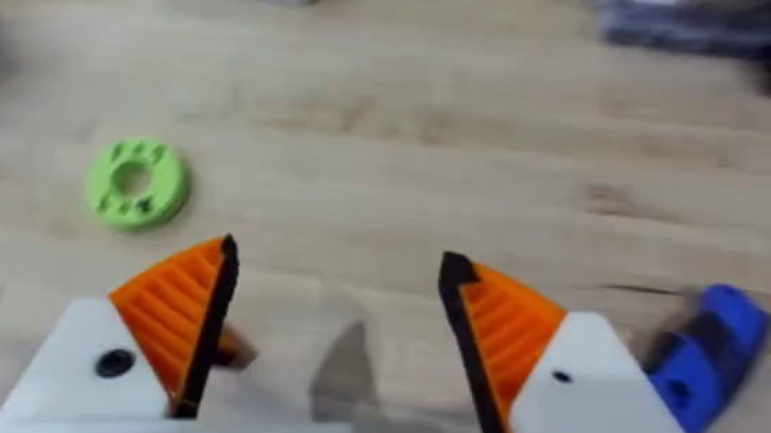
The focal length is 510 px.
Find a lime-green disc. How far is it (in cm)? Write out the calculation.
Location: (136, 181)
Opposite edges: (86, 183), (187, 183)
Apparent span = 187 - 86 = 101 px
Physical span ≈ 8.9 cm
Distance = focal length · physical span / apparent span = 510 · 8.9 / 101 = 44.9 cm
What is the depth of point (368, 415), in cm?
37.2
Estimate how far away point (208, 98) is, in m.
0.484
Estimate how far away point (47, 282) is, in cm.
43.6
